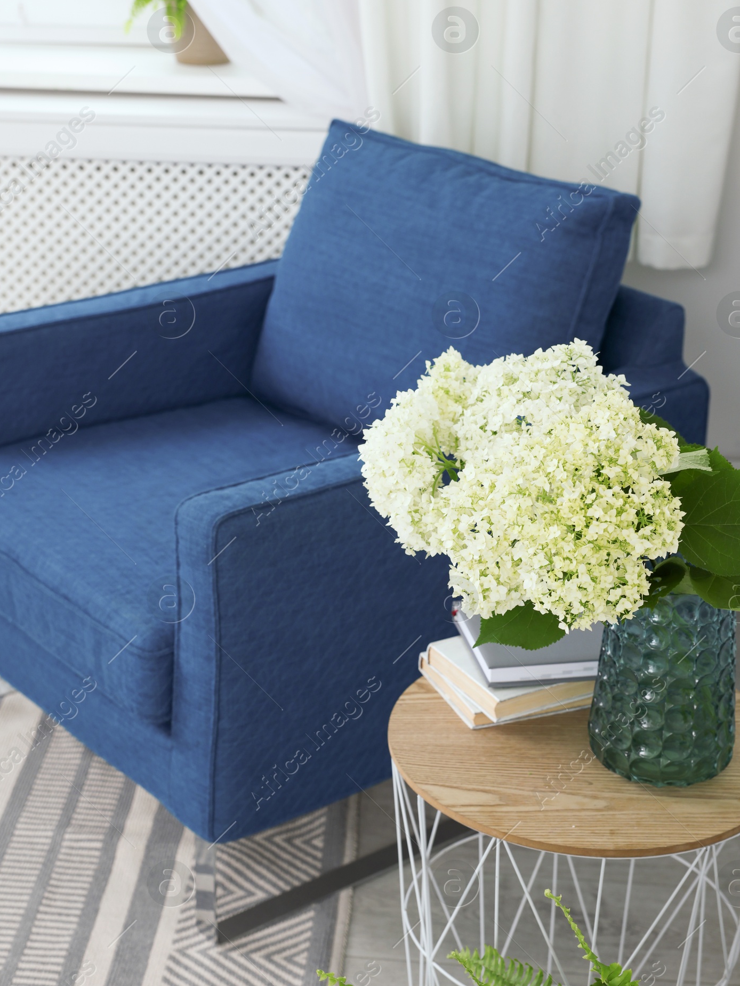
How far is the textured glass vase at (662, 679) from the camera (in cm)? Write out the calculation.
Edges: (668, 594), (668, 785)
True size ≈ 17.9 cm
Size in pixels = 785 - 594 = 191 px
Focal length ≈ 1270 px
Distance from the camera = focal length * true size / size in pixels = 1270 * 17.9 / 191 = 119.0 cm
